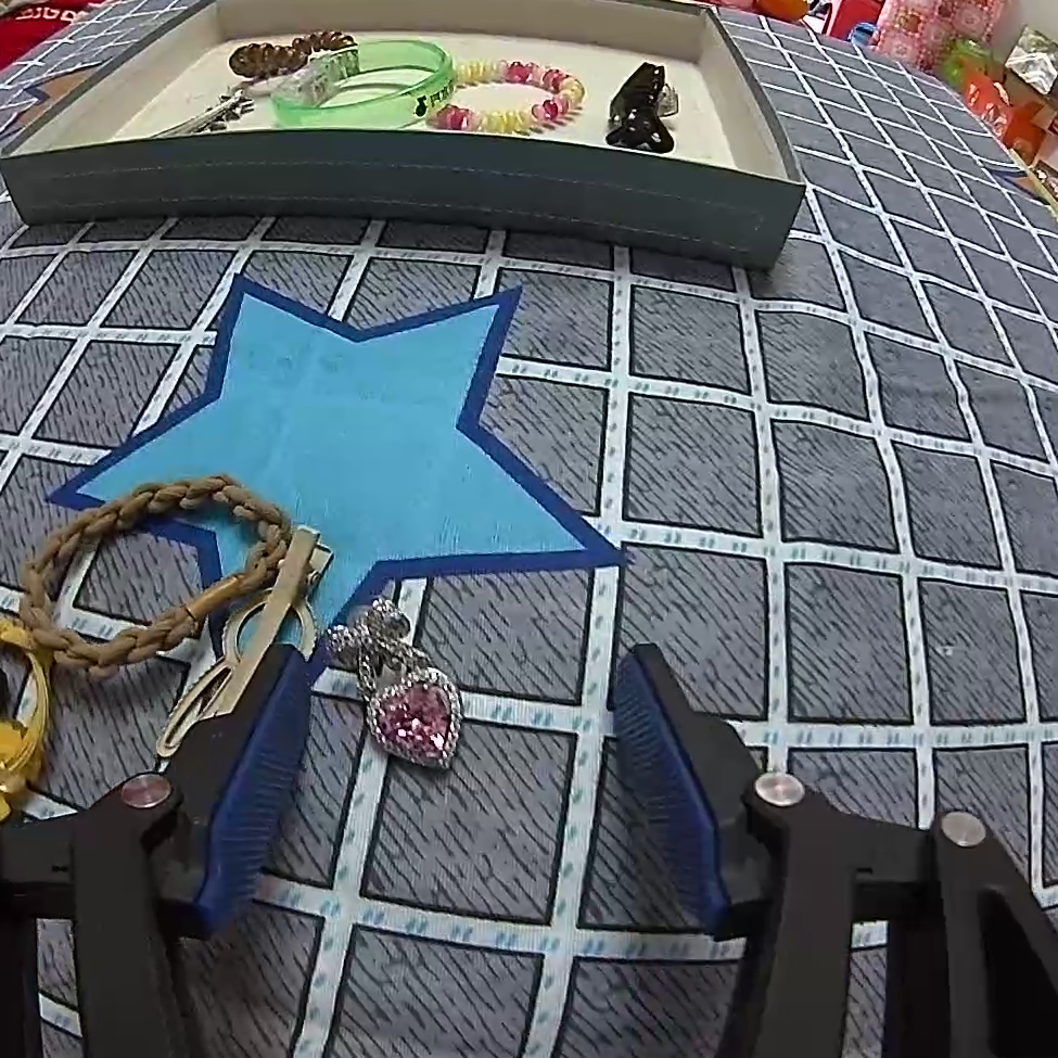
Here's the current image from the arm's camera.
Which image half, right or left, should the arm drop a lid in so it shares a side with the blue star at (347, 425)?
[A] left
[B] right
-> [A]
After spinning the image half a turn, is the blue star on the right-hand side?
[A] yes
[B] no
-> [A]
